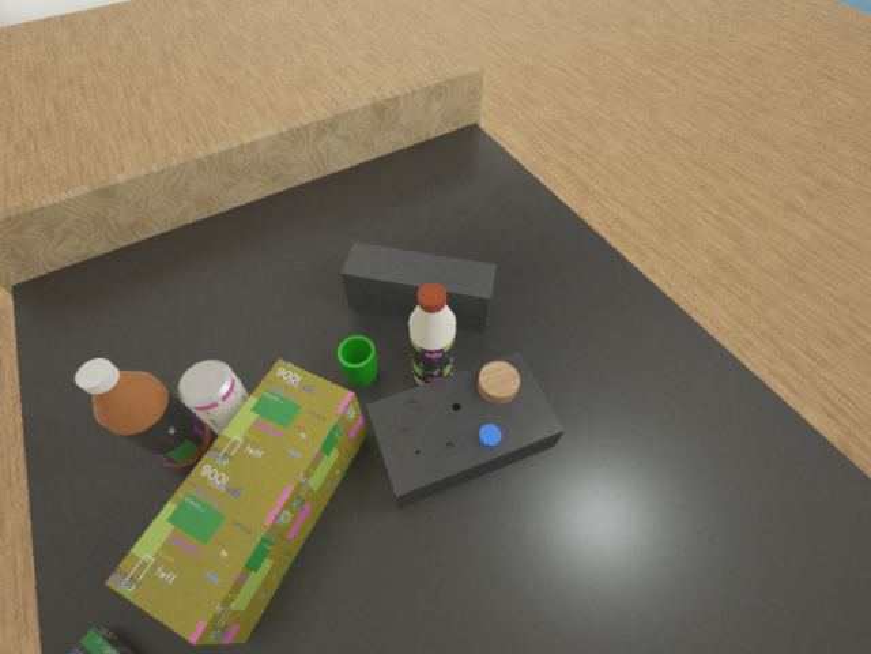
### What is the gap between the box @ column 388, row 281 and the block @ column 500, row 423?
6.9 cm.

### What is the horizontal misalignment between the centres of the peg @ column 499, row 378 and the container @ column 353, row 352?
17.9 cm.

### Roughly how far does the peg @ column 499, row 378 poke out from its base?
1.8 cm.

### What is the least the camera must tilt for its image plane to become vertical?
56 deg.

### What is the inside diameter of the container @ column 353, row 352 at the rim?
3.8 cm.

